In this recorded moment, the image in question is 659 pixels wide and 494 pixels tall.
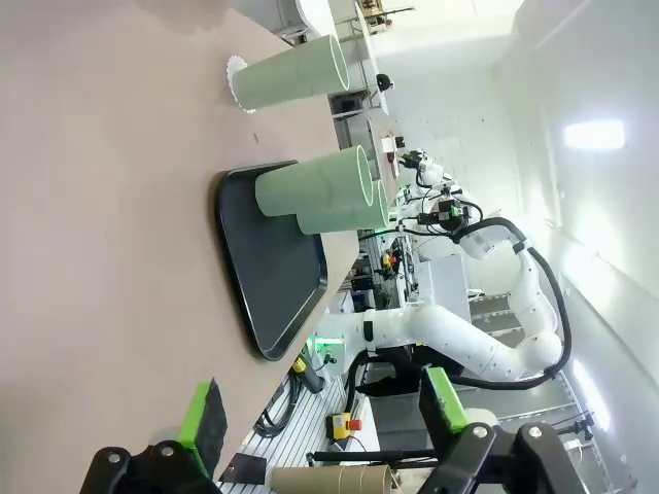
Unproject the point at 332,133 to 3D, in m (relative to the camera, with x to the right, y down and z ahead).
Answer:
(0.012, -0.337, 1.036)

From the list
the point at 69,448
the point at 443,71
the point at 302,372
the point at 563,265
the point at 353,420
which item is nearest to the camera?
the point at 69,448

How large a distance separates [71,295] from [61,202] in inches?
2.73

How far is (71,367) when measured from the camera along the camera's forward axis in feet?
0.697

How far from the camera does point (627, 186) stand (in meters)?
2.085

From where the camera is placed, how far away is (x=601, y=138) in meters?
2.295

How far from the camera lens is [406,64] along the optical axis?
4020 millimetres

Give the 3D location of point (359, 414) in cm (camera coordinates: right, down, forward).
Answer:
(10.8, 55.3, 117.8)

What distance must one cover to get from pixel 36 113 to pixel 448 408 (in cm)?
30.7

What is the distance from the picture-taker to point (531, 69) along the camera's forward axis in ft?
10.882

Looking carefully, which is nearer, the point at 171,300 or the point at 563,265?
the point at 171,300

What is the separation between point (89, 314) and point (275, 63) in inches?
15.97

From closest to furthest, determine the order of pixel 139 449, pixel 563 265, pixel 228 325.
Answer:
pixel 139 449 → pixel 228 325 → pixel 563 265

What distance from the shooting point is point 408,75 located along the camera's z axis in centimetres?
446.0

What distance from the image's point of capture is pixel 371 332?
1.008 m

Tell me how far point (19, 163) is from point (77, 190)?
5.8 centimetres

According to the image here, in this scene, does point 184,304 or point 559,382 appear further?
point 559,382

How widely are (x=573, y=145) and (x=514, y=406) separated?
2.690 m

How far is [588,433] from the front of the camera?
0.567 meters

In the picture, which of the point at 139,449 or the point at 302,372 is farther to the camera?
the point at 302,372

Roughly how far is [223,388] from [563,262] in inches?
165.99

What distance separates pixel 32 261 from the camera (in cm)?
19.5

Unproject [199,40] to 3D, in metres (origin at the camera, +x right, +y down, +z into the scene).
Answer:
(-0.171, -0.280, 0.422)
